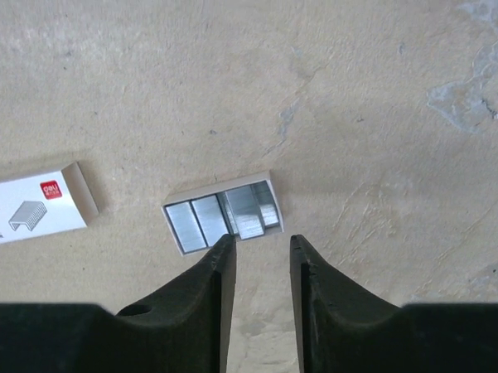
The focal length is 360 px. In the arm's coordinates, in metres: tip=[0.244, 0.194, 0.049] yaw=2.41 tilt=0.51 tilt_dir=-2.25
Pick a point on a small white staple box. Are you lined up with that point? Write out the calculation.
Small white staple box: pixel (36, 205)
Where the gripper would land: (265, 212)
Error right in the image ≈ -0.109 m
Error up in the image ≈ 0.007 m
Image right, in the arm's axes = (cos(yaw), sin(yaw)) = (cos(2.41), sin(2.41)) = (-0.744, 0.668)
Image up, in the arm's axes = (-sin(yaw), cos(yaw)) = (-0.668, -0.744)
Move = error right × image right + error up × image up = -0.109 × (-0.744, 0.668) + 0.007 × (-0.668, -0.744) = (0.076, -0.078) m
Target = tip + move = (0.244, 0.194) + (0.076, -0.078) = (0.320, 0.116) m
Length of the move = √(0.076² + (-0.078)²) = 0.109 m
Lined up (within 0.02 m)? 0.109 ≥ 0.02, so no
